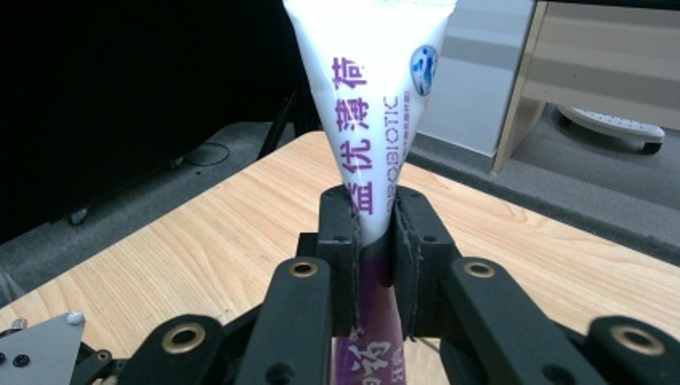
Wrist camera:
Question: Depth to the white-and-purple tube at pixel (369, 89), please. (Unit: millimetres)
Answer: 80 millimetres

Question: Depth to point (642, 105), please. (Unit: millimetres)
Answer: 1004 millimetres

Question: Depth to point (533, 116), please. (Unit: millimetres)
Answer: 1526 millimetres

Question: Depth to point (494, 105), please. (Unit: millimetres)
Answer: 1264 millimetres

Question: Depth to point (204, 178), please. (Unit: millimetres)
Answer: 1523 millimetres

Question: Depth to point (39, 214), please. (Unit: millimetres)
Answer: 1183 millimetres

